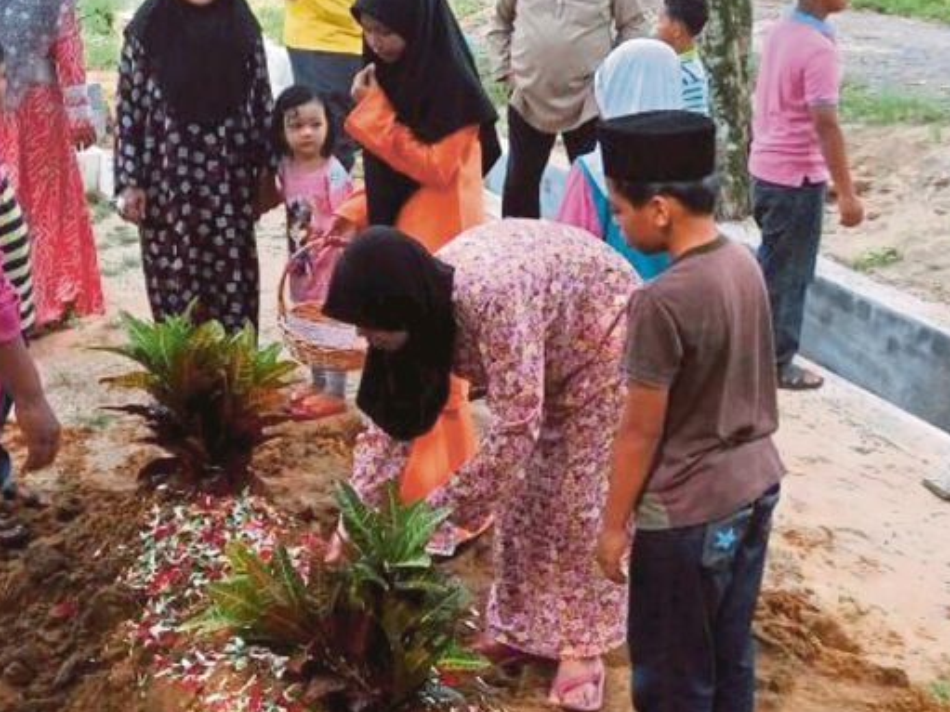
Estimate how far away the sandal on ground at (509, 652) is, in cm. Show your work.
Opposite edges: (476, 639), (540, 663)
Physical size ≈ 16.7 cm
Apparent size = √((540 − 476)² + (663 − 639)²) = 68 px
Focal length ≈ 1470 px
Distance from the camera = focal length × physical size ÷ apparent size = 1470 × 16.7 ÷ 68 = 361.0 cm
